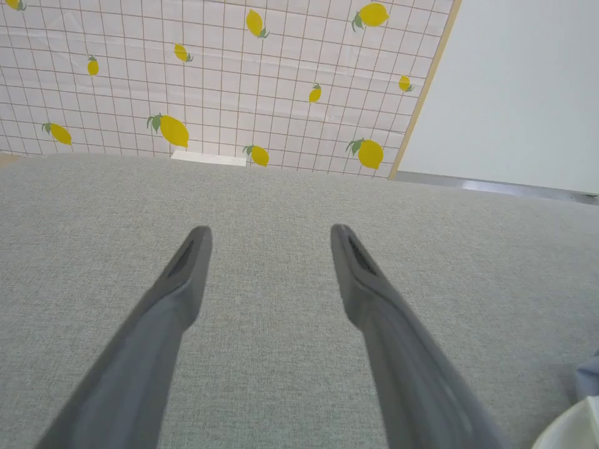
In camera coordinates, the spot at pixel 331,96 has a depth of 81.9cm.
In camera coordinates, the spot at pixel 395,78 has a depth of 81.1cm.
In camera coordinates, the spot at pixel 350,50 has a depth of 75.5cm.
